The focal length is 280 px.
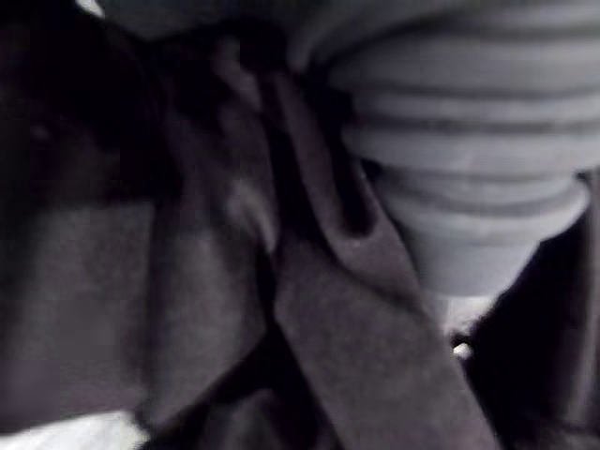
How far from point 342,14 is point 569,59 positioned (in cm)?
6.9

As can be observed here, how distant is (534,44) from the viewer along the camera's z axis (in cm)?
8.1

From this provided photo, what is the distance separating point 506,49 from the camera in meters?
0.08

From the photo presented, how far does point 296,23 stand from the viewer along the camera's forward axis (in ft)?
0.25

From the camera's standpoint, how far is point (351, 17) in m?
0.07

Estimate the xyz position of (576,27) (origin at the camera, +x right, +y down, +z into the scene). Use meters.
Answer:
(0.077, -0.059, 0.079)

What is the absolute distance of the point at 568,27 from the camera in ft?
0.26

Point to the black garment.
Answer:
(187, 281)

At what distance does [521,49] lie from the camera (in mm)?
82

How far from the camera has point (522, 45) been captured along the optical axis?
0.08 m

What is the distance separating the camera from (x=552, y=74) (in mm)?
84

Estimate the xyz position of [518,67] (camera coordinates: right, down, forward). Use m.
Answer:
(0.063, -0.050, 0.084)
